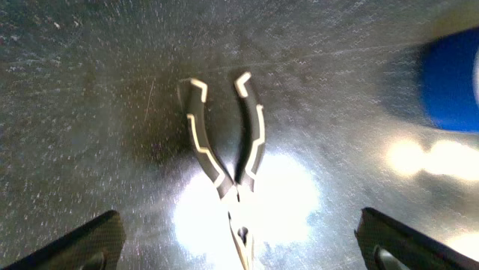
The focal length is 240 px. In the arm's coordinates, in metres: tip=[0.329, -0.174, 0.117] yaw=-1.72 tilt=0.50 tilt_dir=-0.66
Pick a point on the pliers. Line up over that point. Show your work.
Pliers: at (203, 145)
Where the gripper would land: (211, 178)
Error right in the picture ≈ -0.006 m
Error up in the picture ≈ 0.025 m
Picture right, in the arm's axes = (cos(yaw), sin(yaw)) = (cos(-1.72), sin(-1.72)) = (-0.149, -0.989)
Picture up, in the arm's axes = (-sin(yaw), cos(yaw)) = (0.989, -0.149)
Move = error right * picture right + error up * picture up = -0.006 * (-0.149, -0.989) + 0.025 * (0.989, -0.149) = (0.026, 0.002) m
Goal = tip + move = (0.329, -0.174) + (0.026, 0.002) = (0.355, -0.172) m
Length of the move = sqrt(0.026^2 + 0.002^2) = 0.026 m
Lined up to begin with (within 0.02 m)? 0.026 >= 0.02, so no
